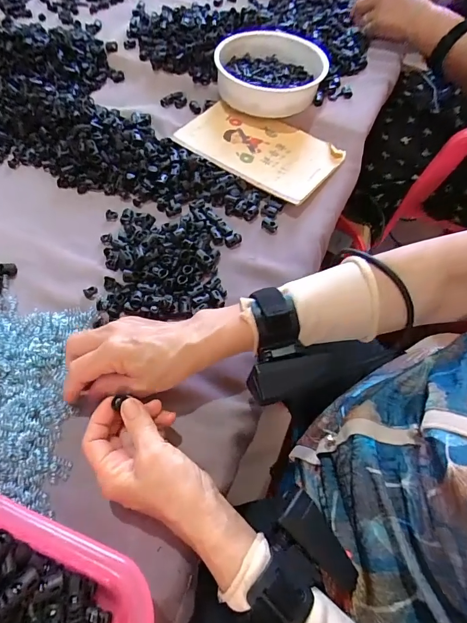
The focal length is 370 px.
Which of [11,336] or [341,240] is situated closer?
[11,336]

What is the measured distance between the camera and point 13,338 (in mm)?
341

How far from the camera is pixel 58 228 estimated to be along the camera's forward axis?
43.7 cm

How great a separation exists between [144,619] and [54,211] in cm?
43.1

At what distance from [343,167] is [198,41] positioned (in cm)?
31.6

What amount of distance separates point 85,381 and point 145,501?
108mm

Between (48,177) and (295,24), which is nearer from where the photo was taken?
(48,177)

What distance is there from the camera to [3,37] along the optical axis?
1.737 feet

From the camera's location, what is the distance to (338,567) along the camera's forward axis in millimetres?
260

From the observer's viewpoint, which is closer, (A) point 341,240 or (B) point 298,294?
(B) point 298,294

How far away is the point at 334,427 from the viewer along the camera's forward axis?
358mm

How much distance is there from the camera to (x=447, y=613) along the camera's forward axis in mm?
244

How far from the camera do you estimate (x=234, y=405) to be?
1.120ft

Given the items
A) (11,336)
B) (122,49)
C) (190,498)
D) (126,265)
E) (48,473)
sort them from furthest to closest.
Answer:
(122,49)
(126,265)
(11,336)
(48,473)
(190,498)

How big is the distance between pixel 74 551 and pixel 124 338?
0.491ft

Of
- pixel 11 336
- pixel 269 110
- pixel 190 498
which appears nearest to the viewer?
pixel 190 498

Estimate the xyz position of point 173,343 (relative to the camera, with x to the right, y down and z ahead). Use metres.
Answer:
(-0.052, 0.028, 0.301)

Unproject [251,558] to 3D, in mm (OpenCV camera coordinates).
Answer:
(10, 164, 240)

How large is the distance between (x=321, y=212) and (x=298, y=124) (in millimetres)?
171

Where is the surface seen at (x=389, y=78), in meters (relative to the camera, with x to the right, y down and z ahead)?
(0.255, -0.391, 0.679)

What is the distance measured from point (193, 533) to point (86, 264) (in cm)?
29.6

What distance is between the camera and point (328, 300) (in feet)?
1.055

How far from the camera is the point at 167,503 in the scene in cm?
24.2
